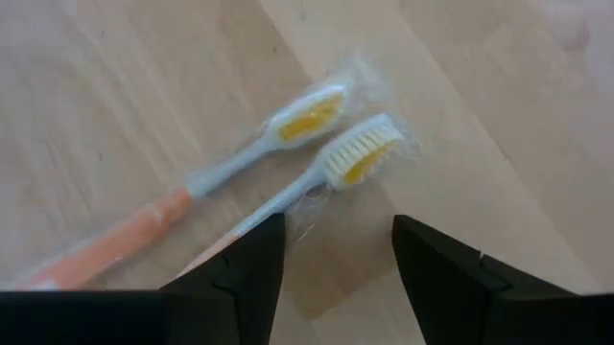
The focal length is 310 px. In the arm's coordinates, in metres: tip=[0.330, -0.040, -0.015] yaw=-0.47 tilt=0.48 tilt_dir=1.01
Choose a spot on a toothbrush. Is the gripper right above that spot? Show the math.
Toothbrush: at (348, 159)
Going straight down, the gripper lands at: (338, 225)
Gap right in the image ~ 0.003 m
Gap up in the image ~ 0.021 m
Image right, in the arm's axes = (cos(yaw), sin(yaw)) = (cos(-0.47), sin(-0.47)) = (0.892, -0.453)
Image up, in the arm's axes = (-sin(yaw), cos(yaw)) = (0.453, 0.892)
Move = gap right * image right + gap up * image up = 0.003 * (0.892, -0.453) + 0.021 * (0.453, 0.892) = (0.012, 0.017) m
Target = tip + move = (0.330, -0.040) + (0.012, 0.017) = (0.342, -0.023) m
Distance to move = sqrt(0.012**2 + 0.017**2) = 0.021 m
Lined up (within 0.02 m)? 0.021 >= 0.02, so no
